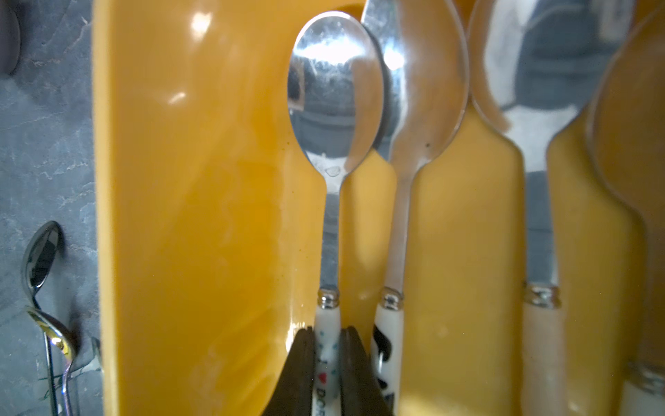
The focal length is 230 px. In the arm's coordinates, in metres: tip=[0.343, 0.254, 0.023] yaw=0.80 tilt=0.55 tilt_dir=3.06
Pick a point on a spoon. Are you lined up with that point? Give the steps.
Spoon: at (543, 46)
Spot straight below the gripper: (327, 339)
Error right in the picture ≈ 0.061 m
Error up in the picture ≈ 0.090 m
Picture right, in the arm's axes = (cos(yaw), sin(yaw)) = (cos(0.80), sin(0.80)) = (0.697, 0.717)
Picture up, in the arm's axes = (-sin(yaw), cos(yaw)) = (-0.717, 0.697)
Move = error right * picture right + error up * picture up = 0.061 * (0.697, 0.717) + 0.090 * (-0.717, 0.697) = (-0.022, 0.106) m
Goal = tip + move = (0.343, 0.254) + (-0.022, 0.106) = (0.321, 0.360) m
Length of the move = sqrt((-0.022)^2 + 0.106^2) = 0.108 m
Lined up (within 0.02 m)? 0.108 >= 0.02, so no
